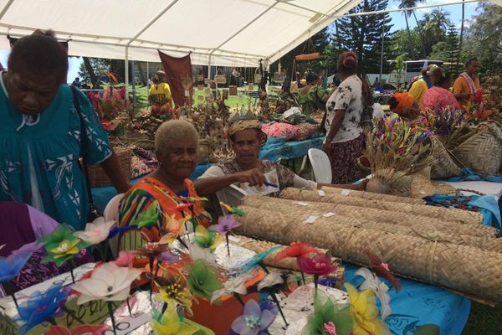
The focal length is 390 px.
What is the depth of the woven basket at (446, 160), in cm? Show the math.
Endpoints: (436, 135), (436, 179)
True size ≈ 34.6 cm
Size in the image = 179 - 135 = 44 px
Distance from the camera = focal length × true size / size in the image = 390 × 34.6 / 44 = 306.7 cm
